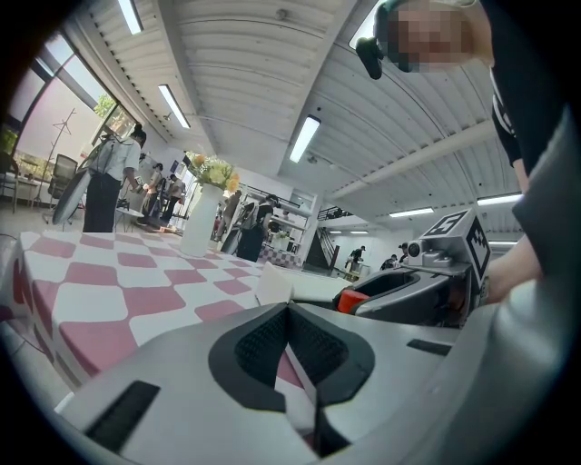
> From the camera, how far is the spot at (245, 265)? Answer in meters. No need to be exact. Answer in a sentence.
The spot at (245, 265) sits 0.5 metres from the camera.
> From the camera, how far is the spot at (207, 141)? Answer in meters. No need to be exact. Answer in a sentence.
The spot at (207, 141) sits 2.8 metres from the camera.
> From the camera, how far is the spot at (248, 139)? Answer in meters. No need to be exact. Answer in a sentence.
The spot at (248, 139) sits 2.8 metres from the camera.
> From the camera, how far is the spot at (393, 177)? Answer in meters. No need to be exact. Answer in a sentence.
The spot at (393, 177) sits 2.5 metres from the camera.
